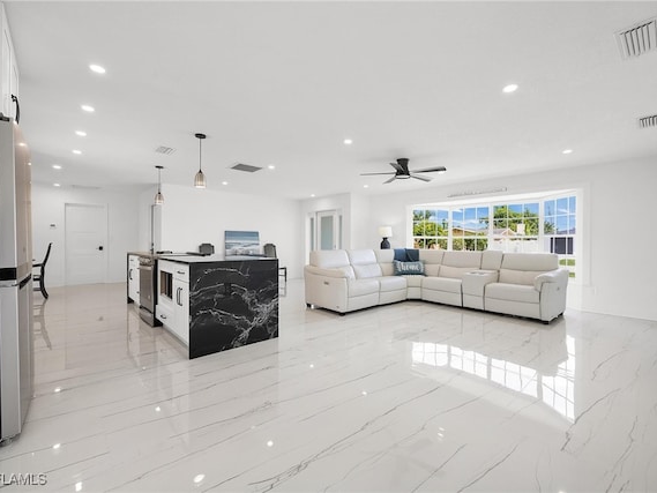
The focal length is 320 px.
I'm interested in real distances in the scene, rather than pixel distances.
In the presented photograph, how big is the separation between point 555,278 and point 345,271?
2956 millimetres

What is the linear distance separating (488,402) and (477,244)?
5419mm

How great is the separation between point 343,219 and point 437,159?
12.5ft

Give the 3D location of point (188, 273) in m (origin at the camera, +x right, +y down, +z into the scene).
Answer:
(-1.32, 0.25, 3.05)

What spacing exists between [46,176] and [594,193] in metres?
10.3

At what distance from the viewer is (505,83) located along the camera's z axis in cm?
257

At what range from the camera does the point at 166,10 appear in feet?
6.00

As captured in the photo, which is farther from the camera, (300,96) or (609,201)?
(609,201)

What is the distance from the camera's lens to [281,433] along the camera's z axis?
1.85 metres

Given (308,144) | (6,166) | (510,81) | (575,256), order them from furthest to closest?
(575,256), (308,144), (510,81), (6,166)

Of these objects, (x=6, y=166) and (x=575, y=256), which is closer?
(x=6, y=166)

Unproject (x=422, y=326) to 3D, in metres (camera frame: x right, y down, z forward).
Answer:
(1.23, 1.05, 4.16)

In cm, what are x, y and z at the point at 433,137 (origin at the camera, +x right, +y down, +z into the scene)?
(132, -136, 397)

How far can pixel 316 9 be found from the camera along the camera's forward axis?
1.80m

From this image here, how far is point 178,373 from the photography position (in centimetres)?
270

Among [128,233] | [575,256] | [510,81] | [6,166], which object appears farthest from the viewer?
[128,233]

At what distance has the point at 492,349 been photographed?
3270mm

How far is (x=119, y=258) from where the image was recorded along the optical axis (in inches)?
341

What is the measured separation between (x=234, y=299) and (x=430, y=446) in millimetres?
2294

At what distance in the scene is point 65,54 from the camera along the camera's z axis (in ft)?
7.52

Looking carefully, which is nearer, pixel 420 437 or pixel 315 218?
pixel 420 437

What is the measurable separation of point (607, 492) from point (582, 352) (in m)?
2.23

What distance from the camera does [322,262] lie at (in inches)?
207
